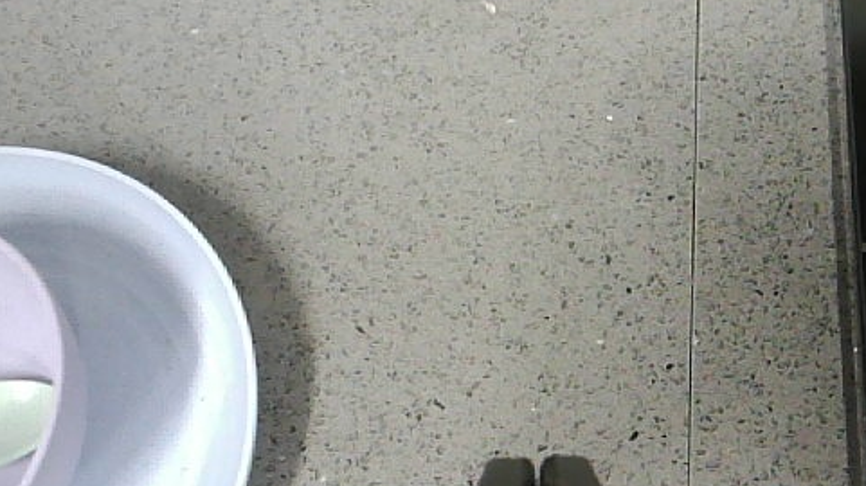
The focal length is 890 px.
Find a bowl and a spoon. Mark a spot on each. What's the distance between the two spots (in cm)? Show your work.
Bowl: at (18, 333), depth: about 30.6 cm
Spoon: at (6, 411), depth: about 29.9 cm
Difference across the image: about 2.6 cm
Depth difference = 30.6 - 29.9 = 0.7 cm
Distance = sqrt(difference across the image^2 + depth difference^2) = sqrt(2.6^2 + 0.7^2) = 2.7 cm
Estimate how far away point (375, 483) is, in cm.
30.0
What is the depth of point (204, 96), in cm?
37.8
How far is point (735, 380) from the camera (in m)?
0.311
